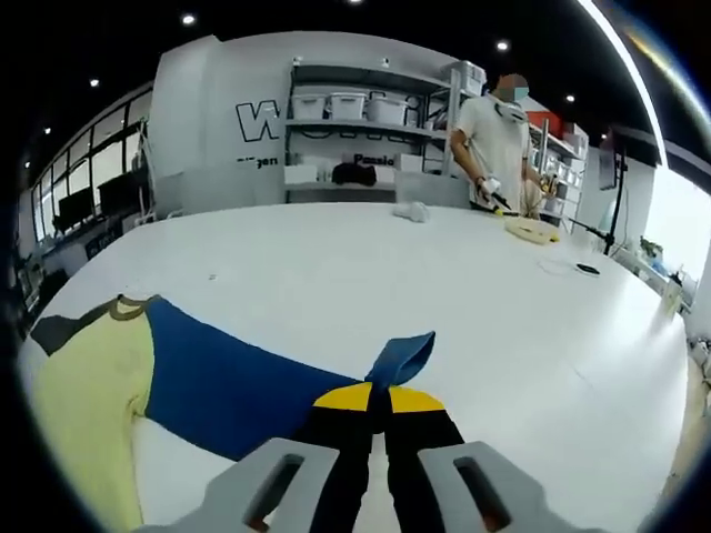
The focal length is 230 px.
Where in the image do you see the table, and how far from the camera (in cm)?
(333, 250), 47.8 cm

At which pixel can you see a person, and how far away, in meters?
[499,139], 0.915 meters

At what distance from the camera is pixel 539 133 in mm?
2148

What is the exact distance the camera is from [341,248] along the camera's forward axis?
0.494m

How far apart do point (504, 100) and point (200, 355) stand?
152.0 centimetres

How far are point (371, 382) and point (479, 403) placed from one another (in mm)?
150

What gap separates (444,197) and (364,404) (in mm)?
1151

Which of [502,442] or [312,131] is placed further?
[312,131]

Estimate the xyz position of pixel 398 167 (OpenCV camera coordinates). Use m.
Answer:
(0.276, -1.053, 2.024)

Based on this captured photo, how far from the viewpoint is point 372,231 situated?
607 millimetres

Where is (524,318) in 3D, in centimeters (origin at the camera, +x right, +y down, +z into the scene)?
(24.7, 6.2, 31.0)

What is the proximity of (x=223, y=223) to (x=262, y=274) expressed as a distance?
0.415 meters

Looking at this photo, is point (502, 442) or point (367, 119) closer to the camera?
point (502, 442)

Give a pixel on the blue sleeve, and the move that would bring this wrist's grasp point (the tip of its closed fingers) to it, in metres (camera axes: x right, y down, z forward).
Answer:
(239,389), offset (-0.134, 0.049, 0.053)

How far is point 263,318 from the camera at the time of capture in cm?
27.9

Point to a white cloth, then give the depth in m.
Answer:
(412, 211), 0.726 m

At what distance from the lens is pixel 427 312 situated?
31.6cm

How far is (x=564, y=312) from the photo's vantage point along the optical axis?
326mm

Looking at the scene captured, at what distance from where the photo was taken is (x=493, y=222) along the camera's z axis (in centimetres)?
89.0

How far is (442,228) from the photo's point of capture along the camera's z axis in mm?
696
